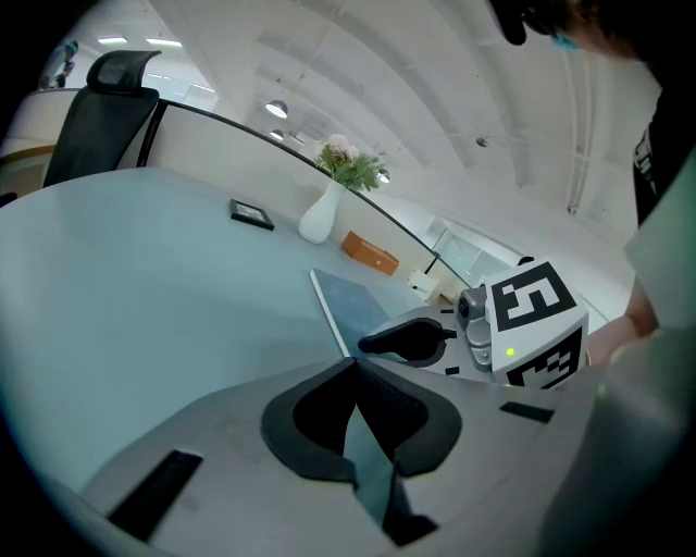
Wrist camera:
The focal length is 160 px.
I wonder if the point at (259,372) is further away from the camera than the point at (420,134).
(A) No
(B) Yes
(A) No
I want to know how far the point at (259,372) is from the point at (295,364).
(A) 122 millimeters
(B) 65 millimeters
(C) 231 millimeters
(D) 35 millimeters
(D) 35 millimeters
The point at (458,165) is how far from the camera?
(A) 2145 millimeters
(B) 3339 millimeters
(B) 3339 millimeters
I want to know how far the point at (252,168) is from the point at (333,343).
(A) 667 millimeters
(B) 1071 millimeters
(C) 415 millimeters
(A) 667 millimeters
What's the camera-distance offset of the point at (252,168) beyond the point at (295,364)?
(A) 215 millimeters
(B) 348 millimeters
(B) 348 millimeters
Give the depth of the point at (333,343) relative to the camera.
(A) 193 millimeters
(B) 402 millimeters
(A) 193 millimeters
